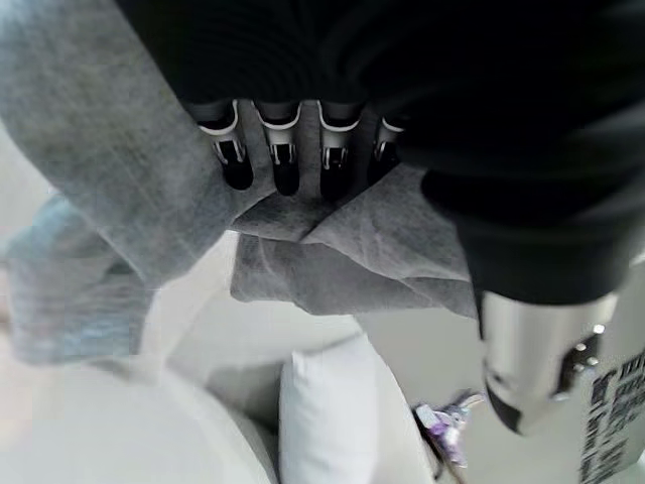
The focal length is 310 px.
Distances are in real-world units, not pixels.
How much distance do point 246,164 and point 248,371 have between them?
0.592 metres

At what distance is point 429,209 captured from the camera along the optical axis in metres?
0.107

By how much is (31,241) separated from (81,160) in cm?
8.7

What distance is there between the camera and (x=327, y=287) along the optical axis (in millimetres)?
177

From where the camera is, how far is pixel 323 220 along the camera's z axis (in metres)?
0.151

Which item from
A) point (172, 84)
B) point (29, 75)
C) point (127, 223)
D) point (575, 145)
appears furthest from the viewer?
point (127, 223)

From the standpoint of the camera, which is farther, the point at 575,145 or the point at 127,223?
the point at 127,223

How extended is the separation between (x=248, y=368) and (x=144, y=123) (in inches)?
23.86

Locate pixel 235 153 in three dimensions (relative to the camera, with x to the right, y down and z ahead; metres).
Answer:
(-0.038, -0.043, 0.129)

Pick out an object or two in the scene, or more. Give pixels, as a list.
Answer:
- grey cloth (343,253)

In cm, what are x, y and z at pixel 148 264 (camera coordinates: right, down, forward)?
(-8.0, 0.2, 14.0)

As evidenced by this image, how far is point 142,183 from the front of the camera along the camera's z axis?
121mm

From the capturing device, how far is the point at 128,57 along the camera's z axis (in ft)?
0.310

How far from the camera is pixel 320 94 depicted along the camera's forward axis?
2.74 inches

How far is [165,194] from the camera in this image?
0.127 metres

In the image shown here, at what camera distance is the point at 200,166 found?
0.421 ft

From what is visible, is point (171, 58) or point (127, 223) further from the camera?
point (127, 223)

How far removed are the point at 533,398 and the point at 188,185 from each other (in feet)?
0.467
